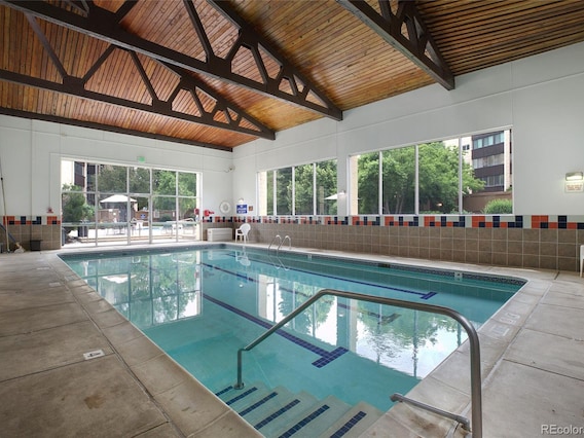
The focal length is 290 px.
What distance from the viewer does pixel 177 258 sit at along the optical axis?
779 cm

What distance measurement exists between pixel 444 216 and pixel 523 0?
369cm

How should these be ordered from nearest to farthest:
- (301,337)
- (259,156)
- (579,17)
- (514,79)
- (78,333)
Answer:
(78,333)
(301,337)
(579,17)
(514,79)
(259,156)

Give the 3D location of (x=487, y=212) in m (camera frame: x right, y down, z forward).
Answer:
(3.82, -0.13, 5.97)

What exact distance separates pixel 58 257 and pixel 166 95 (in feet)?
16.1

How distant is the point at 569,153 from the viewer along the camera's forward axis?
5.10 m

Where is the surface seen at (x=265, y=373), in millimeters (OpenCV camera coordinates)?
(-218, 1253, 2377)

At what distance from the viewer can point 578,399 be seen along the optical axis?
1.63 metres

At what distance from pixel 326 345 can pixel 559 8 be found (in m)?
5.72

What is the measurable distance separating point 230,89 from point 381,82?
3938 mm

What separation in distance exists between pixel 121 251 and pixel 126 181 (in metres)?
2.45

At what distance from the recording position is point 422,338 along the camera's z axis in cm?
299

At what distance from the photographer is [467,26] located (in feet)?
16.5

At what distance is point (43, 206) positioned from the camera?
7.80 m

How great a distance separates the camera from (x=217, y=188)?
37.5 ft

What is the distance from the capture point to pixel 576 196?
505 centimetres

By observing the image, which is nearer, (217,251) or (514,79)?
(514,79)

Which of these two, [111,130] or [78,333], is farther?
[111,130]

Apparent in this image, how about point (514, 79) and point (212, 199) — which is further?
point (212, 199)

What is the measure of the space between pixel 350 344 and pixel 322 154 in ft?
21.5

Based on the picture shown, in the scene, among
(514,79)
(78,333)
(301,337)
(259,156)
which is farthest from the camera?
(259,156)

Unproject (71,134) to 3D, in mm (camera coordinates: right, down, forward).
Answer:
(-6403, -2458, 8234)

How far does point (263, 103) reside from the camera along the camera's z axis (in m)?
8.47
